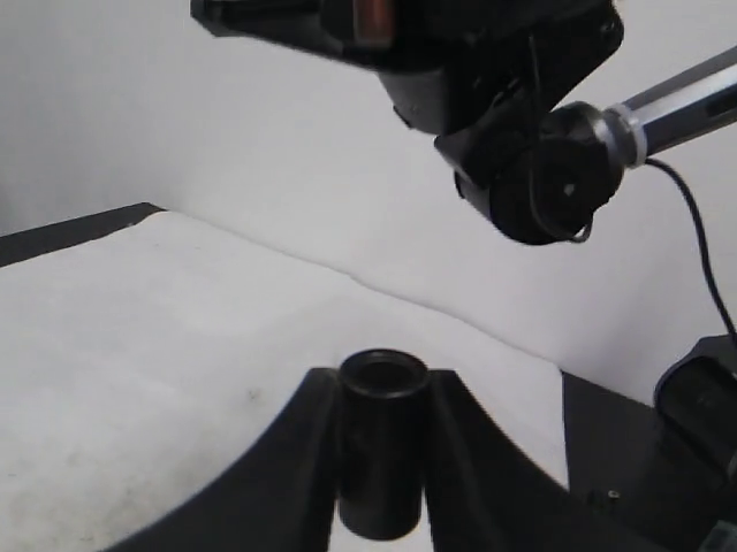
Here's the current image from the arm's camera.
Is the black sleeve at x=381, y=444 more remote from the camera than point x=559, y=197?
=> No.
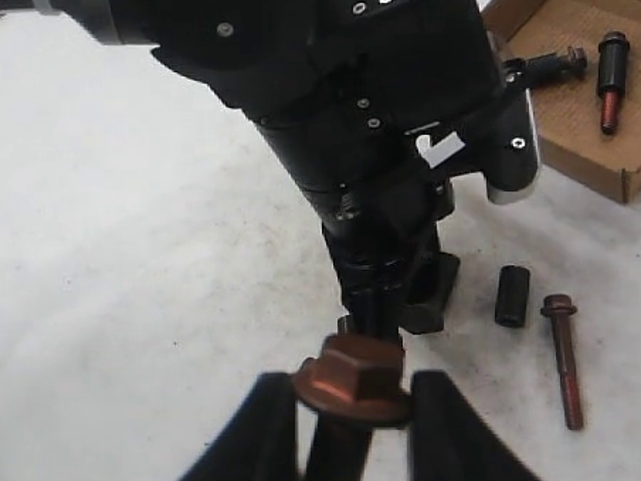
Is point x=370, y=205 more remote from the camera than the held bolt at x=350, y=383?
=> Yes.
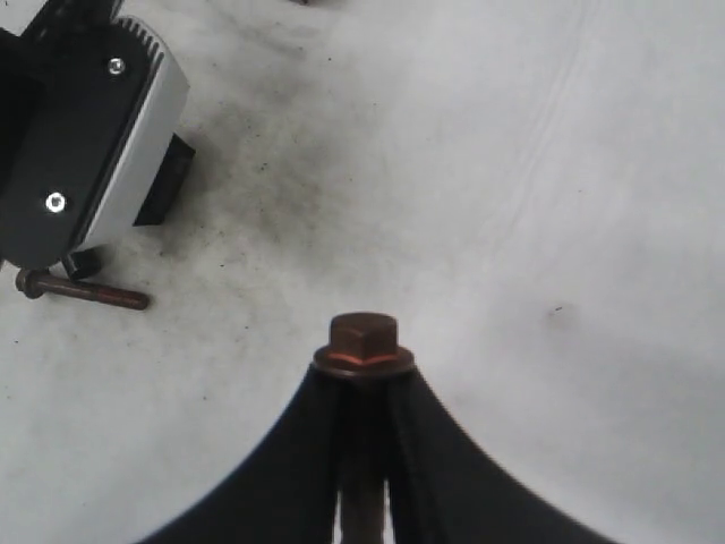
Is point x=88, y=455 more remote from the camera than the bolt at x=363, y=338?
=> Yes.
